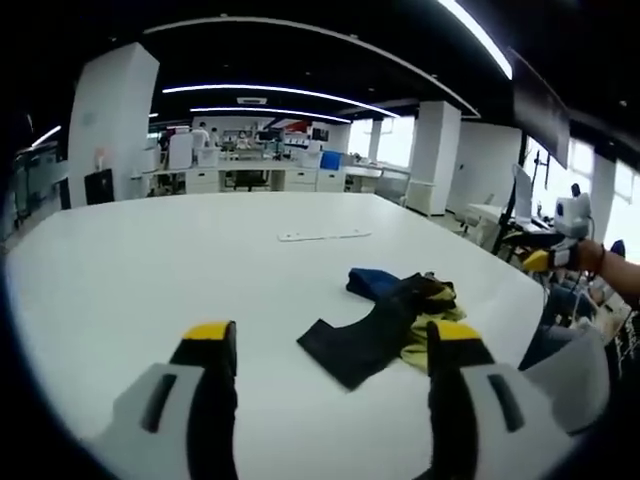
In this picture, how far from the camera is the surface at column 396, row 132?

564 centimetres

Estimate the distance between the camera and the surface at column 149, row 214.

62 centimetres

Find the depth of the surface at column 172, row 151.

168 centimetres

Who's farther from the camera here, the surface at column 483, row 322 or the surface at column 409, row 232?

the surface at column 409, row 232

Quick one: depth of the surface at column 319, row 181?

258 centimetres

